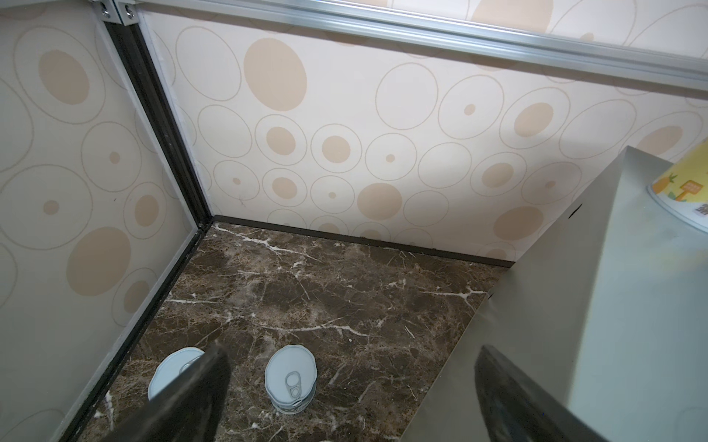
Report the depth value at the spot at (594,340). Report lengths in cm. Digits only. 13.7
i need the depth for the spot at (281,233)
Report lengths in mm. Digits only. 608
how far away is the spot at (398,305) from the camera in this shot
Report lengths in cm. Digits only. 51.9
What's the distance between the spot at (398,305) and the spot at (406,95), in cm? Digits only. 37.8
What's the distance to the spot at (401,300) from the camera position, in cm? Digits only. 52.8
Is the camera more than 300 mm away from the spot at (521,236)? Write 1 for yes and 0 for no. 1
